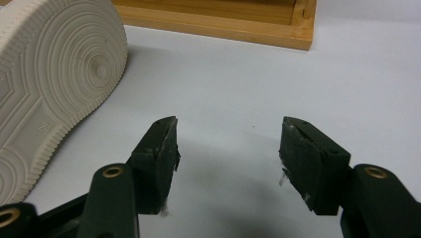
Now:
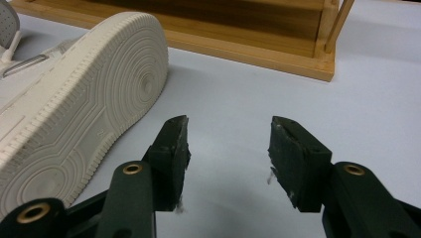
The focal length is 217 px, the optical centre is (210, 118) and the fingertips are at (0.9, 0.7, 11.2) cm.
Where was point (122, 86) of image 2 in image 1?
[62, 72]
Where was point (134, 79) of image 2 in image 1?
[79, 63]
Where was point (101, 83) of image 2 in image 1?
[29, 69]
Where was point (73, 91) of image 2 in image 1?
out of view
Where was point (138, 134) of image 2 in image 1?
[98, 124]
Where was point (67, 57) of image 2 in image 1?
out of view
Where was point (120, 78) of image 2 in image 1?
[57, 62]
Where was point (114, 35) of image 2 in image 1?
[35, 9]
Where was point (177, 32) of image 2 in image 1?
[139, 8]
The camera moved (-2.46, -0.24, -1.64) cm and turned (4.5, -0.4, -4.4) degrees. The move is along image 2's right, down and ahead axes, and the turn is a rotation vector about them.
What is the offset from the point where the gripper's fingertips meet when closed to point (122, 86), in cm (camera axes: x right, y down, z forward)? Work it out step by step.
Match in image 1: (62, 72)
Lens distortion: small
With the camera's turn undone = (62, 72) rotated by (-4.5, 0.4, 4.4) degrees = (70, 79)
Shift in x = 70 - 122 = -52 px
Pixels from centre = 70 - 210 = -140 px
Depth = (focal length * move right - pixels from centre * move ahead) / shift = (217 * (-2.46) - (-140) * (-1.64)) / (-52) = (-533.82 - 229.6) / (-52) = -763.42 / (-52) = 14.7 cm
Right of the camera = (x - centre x) * depth / focal length = (122 - 210) * 14.7 / 217 = -6.0 cm
Down from the camera = (y - centre y) * depth / focal length = (86 - 118) * 14.7 / 217 = -2.2 cm
From the fingertips = (right, down, depth) - fingertips = (-6.0, -2.2, 14.7) - (0.9, 0.7, 11.2) = (-6.9, -2.9, 3.5) cm
Between the fingers? no
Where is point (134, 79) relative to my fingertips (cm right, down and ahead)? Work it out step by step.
Match in image 1: (79, 63)
Lens distortion: small
With the camera's turn undone = (79, 63) rotated by (-4.5, 0.4, 4.4) degrees = (87, 71)
Shift in x = 87 - 134 = -47 px
Pixels from centre = 87 - 210 = -123 px
Depth = (focal length * move right - pixels from centre * move ahead) / shift = (217 * (-2.46) - (-123) * (-1.64)) / (-47) = (-533.82 - 201.72) / (-47) = -735.54 / (-47) = 15.6 cm
Right of the camera = (x - centre x) * depth / focal length = (134 - 210) * 15.6 / 217 = -5.5 cm
Down from the camera = (y - centre y) * depth / focal length = (79 - 118) * 15.6 / 217 = -2.8 cm
From the fingertips = (right, down, depth) - fingertips = (-5.5, -2.8, 15.6) - (0.9, 0.7, 11.2) = (-6.4, -3.5, 4.4) cm
Between the fingers? no
